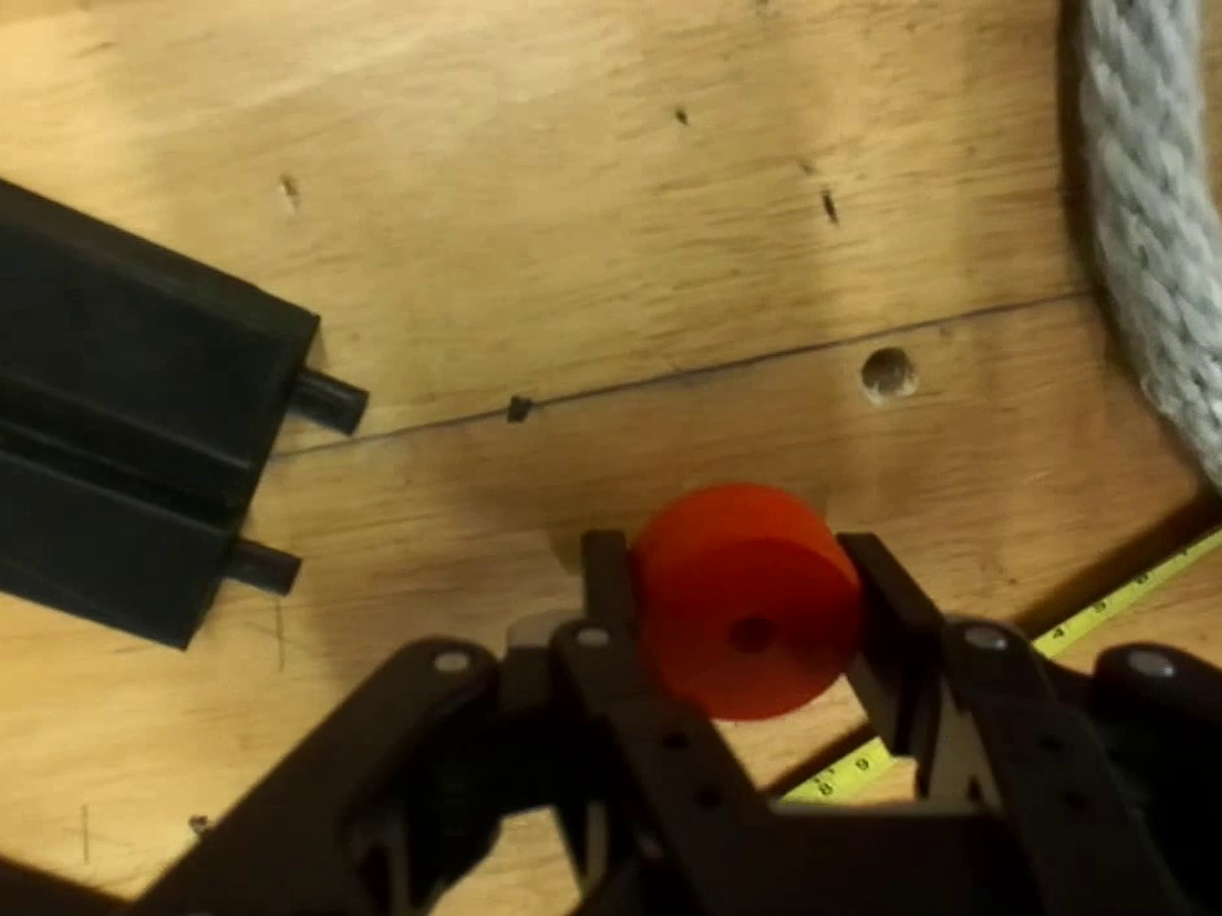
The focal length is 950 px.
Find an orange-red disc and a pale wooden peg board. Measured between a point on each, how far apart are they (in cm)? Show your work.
Orange-red disc: at (745, 576), depth: about 15.1 cm
Pale wooden peg board: at (555, 243), depth: about 16.0 cm
Offset in the image plane: about 6.3 cm
Depth offset = 16.0 - 15.1 = 0.9 cm
Total distance = sqrt(offset in the image plane^2 + depth offset^2) = sqrt(6.3^2 + 0.9^2) = 6.4 cm
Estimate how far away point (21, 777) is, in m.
0.193
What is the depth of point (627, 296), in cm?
16.4
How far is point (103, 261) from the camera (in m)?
0.148
